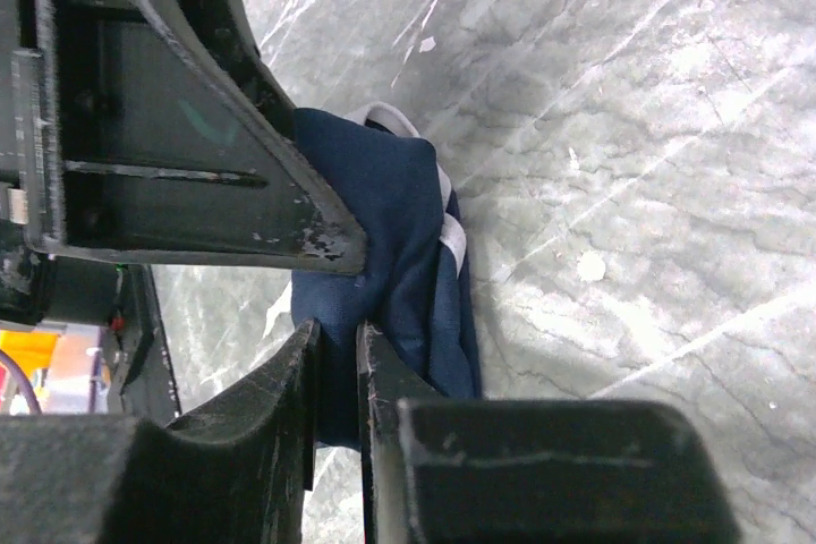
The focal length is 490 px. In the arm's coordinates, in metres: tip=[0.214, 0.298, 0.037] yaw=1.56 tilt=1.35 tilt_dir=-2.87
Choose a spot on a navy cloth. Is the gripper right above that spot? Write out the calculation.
Navy cloth: pixel (409, 295)
Going straight down, the gripper lands at: (344, 331)
Offset right in the picture: about 0.018 m
Offset up in the picture: about 0.009 m
Picture right, in the arm's axes = (cos(yaw), sin(yaw)) = (cos(1.56), sin(1.56)) = (0.011, 1.000)
Picture up, in the arm's axes = (-sin(yaw), cos(yaw)) = (-1.000, 0.011)
Move = offset right * picture right + offset up * picture up = 0.018 * (0.011, 1.000) + 0.009 * (-1.000, 0.011) = (-0.009, 0.018) m
Target = tip + move = (0.214, 0.298) + (-0.009, 0.018) = (0.205, 0.316) m
Distance to move = sqrt((-0.009)^2 + 0.018^2) = 0.02012 m
Lined up (within 0.02 m)? 0.02012 >= 0.02, so no
